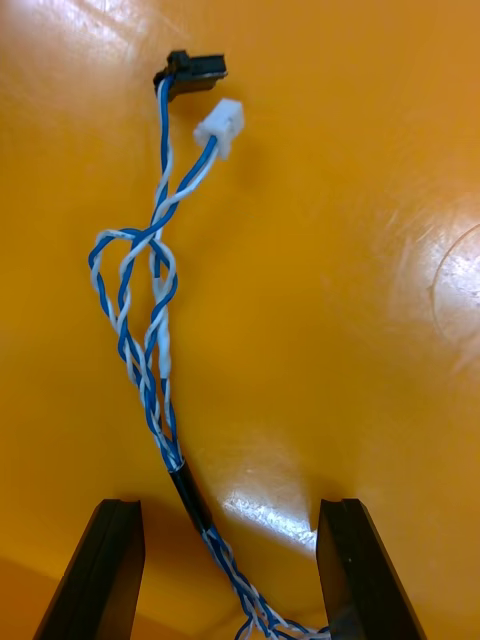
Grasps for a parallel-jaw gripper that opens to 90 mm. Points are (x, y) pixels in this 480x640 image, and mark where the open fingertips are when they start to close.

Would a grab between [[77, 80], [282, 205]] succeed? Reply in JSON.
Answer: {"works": true}

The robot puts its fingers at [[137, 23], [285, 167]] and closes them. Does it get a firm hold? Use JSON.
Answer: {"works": true}

